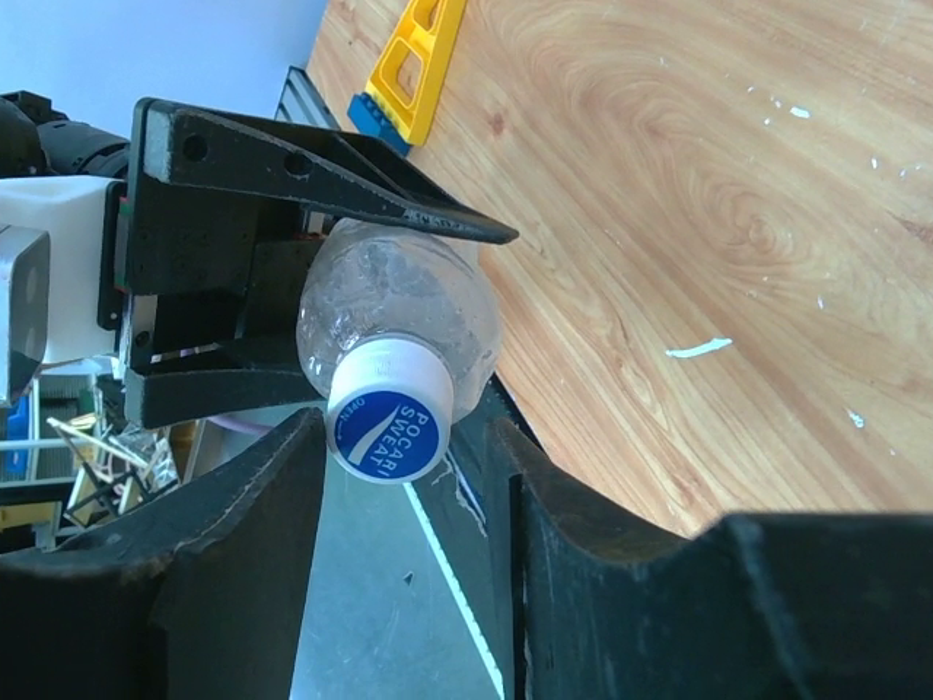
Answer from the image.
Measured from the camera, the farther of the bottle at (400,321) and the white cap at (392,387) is the bottle.
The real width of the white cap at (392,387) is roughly 1 inch.
